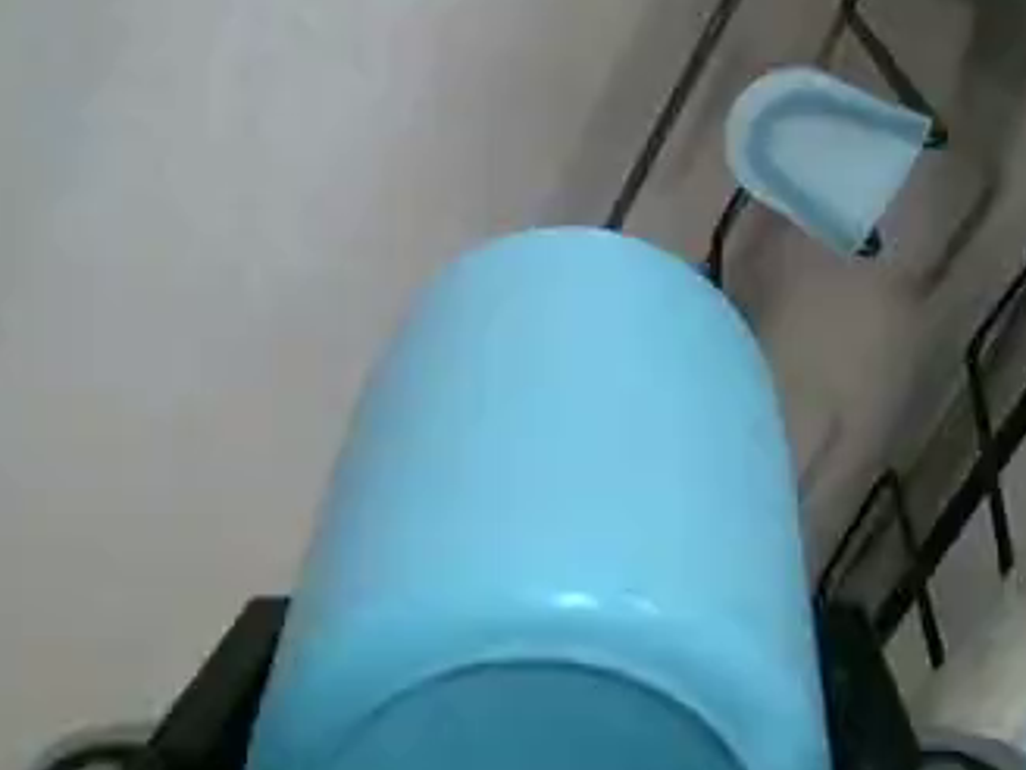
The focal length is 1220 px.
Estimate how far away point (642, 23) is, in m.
0.315
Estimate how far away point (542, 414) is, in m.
0.134
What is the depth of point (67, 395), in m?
0.351
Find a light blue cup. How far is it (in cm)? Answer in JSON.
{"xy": [542, 768], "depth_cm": 10.9}
